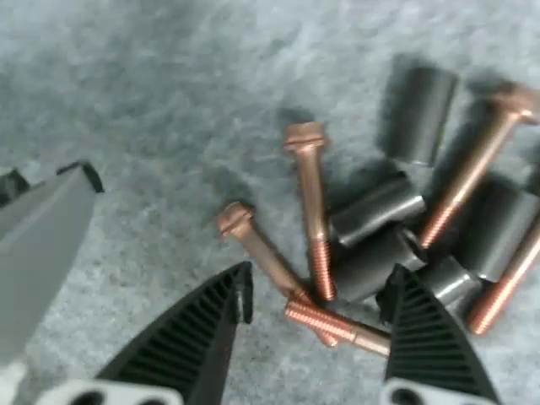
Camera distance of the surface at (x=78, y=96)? ~178 millimeters.
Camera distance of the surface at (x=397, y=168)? ~153 millimeters.
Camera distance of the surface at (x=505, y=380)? ~154 millimeters.
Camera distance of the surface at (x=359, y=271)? ~149 millimeters.
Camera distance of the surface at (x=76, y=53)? ~175 millimeters.
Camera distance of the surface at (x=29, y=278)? ~103 millimeters.
